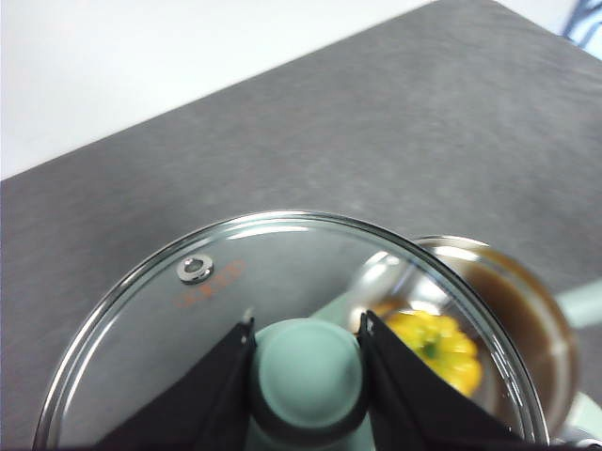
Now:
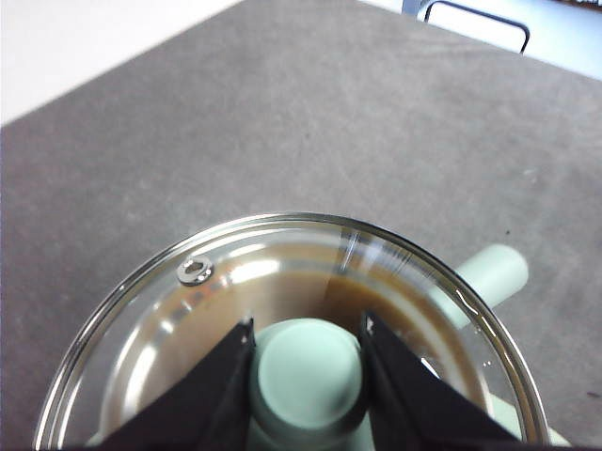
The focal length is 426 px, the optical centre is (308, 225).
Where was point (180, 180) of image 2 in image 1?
[351, 162]
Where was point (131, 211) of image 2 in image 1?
[313, 178]
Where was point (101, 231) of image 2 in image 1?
[291, 188]
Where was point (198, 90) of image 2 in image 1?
[375, 87]
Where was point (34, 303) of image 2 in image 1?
hidden
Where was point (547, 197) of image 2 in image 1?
out of view
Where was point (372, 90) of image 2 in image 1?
[527, 115]
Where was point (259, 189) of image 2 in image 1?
[412, 183]
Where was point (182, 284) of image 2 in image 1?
moved
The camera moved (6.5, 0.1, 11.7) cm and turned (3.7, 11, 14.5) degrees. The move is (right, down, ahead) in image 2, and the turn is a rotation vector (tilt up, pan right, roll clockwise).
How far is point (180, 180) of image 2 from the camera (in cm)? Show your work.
Same point in image 1: (351, 162)
Lens distortion: small
Without the rotation = (351, 162) rotated by (-3.7, -11, -14.5) degrees = (256, 191)
Shift in x = 256 - 180 = 76 px
Pixels from centre = 256 - 308 = -52 px
Depth = (focal length * move right - pixels from centre * move ahead) / shift = (426 * 6.5 - (-52) * 11.7) / 76 = (2769 - (-608.4)) / 76 = 3377.4 / 76 = 44.4 cm
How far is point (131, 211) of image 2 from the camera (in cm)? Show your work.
Same point in image 1: (313, 178)
Lens distortion: small
Without the rotation = (313, 178) rotated by (-3.7, -11, -14.5) degrees = (223, 216)
Shift in x = 223 - 131 = 92 px
Pixels from centre = 223 - 308 = -85 px
Depth = (focal length * move right - pixels from centre * move ahead) / shift = (426 * 6.5 - (-85) * 11.7) / 92 = (2769 - (-994.5)) / 92 = 3763.5 / 92 = 40.9 cm
